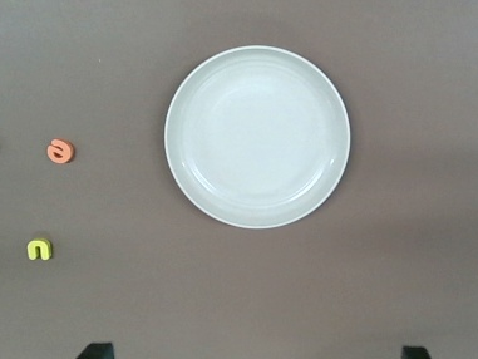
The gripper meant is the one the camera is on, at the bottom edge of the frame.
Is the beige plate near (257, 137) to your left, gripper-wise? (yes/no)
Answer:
Yes.
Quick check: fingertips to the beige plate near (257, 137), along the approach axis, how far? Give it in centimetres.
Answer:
38.8 centimeters.
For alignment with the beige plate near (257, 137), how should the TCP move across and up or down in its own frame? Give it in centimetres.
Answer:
Left: 2.6 centimeters; up: 6.3 centimeters.
